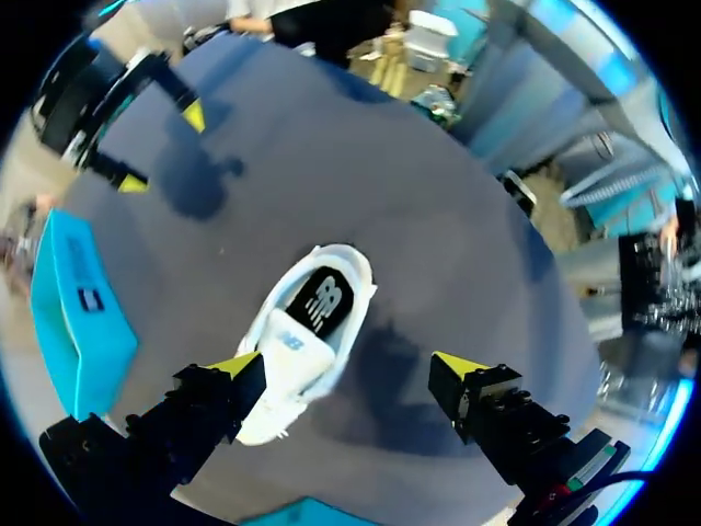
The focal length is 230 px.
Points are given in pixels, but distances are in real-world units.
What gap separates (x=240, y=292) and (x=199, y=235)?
0.367 feet

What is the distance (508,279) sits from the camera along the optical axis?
314 mm

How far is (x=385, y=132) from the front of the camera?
33.0 centimetres

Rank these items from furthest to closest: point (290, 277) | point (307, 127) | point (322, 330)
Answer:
point (307, 127) → point (322, 330) → point (290, 277)

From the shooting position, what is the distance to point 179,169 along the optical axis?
0.30 meters

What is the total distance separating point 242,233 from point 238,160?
0.416 ft

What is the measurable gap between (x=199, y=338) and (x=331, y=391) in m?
0.20

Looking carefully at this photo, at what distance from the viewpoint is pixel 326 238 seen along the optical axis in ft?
0.99

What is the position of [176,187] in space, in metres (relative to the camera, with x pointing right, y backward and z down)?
(-0.294, -0.298, -0.137)

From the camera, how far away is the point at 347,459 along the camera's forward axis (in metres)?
0.27

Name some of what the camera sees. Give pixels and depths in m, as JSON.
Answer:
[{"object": "sneaker", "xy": [305, 334], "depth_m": 0.197}]

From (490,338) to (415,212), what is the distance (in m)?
0.23

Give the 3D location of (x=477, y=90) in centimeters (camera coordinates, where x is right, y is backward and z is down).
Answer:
(37.4, -44.7, -51.9)

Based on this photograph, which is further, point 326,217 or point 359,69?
point 359,69

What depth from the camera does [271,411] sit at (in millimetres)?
195

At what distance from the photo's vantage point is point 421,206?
31.7cm

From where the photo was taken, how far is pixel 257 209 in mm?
302

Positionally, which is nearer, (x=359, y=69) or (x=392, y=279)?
(x=392, y=279)
